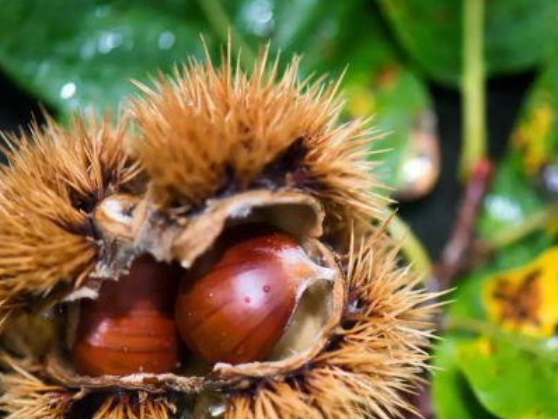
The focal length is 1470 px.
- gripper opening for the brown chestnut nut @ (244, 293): 0.02 m
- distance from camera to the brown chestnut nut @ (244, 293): 0.22 m
